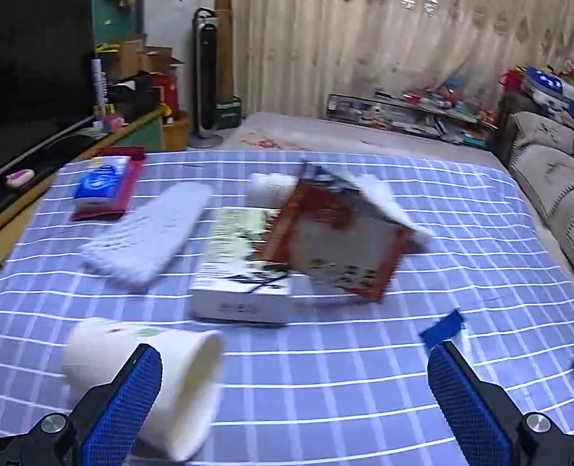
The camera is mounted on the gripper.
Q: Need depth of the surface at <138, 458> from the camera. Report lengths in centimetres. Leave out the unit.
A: 16.4
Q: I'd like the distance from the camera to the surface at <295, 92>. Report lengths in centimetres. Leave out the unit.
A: 266.9
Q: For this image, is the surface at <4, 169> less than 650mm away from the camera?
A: No.
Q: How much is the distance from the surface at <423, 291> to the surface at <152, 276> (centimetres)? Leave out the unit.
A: 22.7
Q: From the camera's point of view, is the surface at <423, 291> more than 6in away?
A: Yes.
